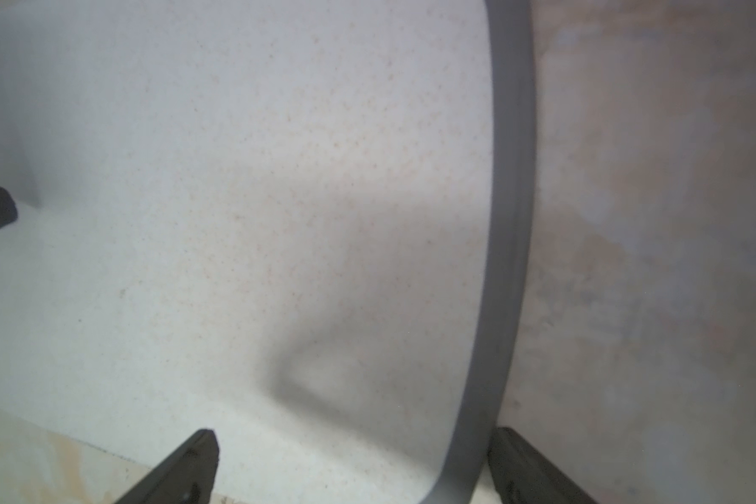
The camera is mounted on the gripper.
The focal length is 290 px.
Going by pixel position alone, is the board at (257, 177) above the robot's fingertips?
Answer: Yes.
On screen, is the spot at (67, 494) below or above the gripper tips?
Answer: Below.
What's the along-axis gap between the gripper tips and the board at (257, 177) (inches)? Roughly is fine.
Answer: Roughly 2 inches.
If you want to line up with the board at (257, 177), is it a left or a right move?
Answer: Left.
